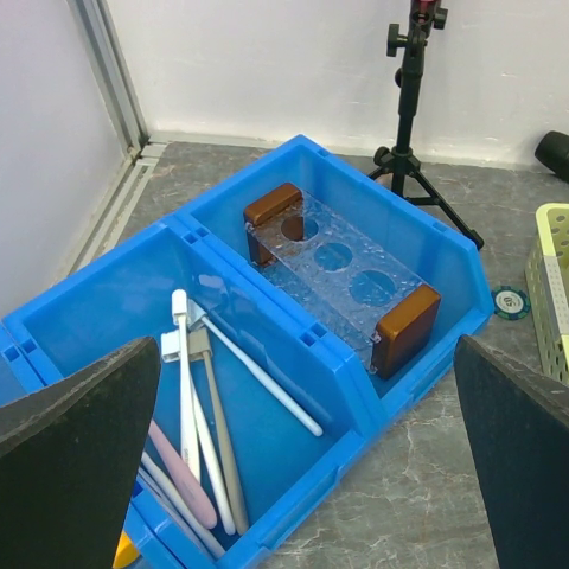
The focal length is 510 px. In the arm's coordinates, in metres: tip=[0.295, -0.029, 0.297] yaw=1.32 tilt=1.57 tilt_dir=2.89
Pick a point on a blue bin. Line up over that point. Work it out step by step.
Blue bin: at (97, 304)
Spot straight below the gripper: (312, 559)
Offset right in the picture ≈ -0.173 m
Offset up in the picture ≈ 0.172 m
Picture right, in the arm's axes = (cos(yaw), sin(yaw)) = (cos(1.32), sin(1.32)) = (0.248, 0.969)
Picture up, in the arm's axes = (-sin(yaw), cos(yaw)) = (-0.969, 0.248)
Move = offset right * picture right + offset up * picture up = -0.173 * (0.248, 0.969) + 0.172 * (-0.969, 0.248) = (-0.210, -0.125) m
Goal = tip + move = (0.295, -0.029) + (-0.210, -0.125) = (0.085, -0.154) m
Length of the move = sqrt((-0.210)^2 + (-0.125)^2) = 0.244 m
Lined up already (within 0.02 m)? 0.244 >= 0.02, so no
